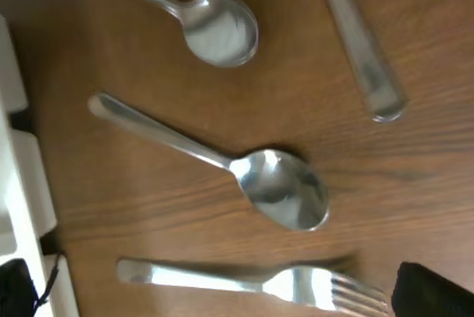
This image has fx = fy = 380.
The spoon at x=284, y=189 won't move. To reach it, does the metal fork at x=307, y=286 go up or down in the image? up
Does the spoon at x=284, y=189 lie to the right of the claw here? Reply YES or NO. YES
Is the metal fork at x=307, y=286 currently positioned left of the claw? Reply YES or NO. NO
